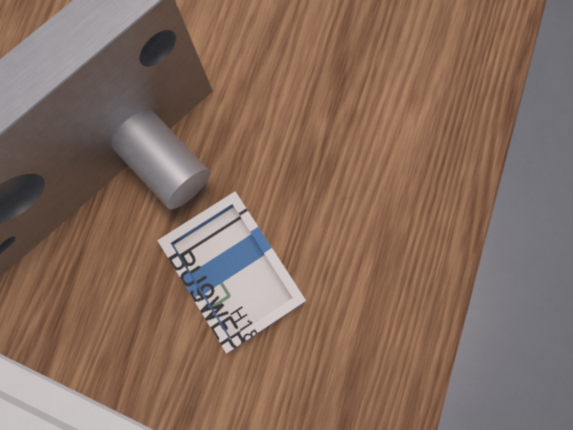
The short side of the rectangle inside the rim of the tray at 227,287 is 3.9 centimeters.
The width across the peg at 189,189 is 2.9 centimeters.
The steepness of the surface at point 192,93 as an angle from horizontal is 90 deg.
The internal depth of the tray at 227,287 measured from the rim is 0.8 centimeters.
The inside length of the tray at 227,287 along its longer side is 6.0 centimeters.
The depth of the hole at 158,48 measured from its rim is 0.9 centimeters.
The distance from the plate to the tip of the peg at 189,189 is 4.4 centimeters.
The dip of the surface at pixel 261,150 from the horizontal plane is 0 deg.
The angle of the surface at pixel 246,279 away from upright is 90 deg.
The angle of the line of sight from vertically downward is 11 deg.
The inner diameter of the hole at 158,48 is 2.1 centimeters.
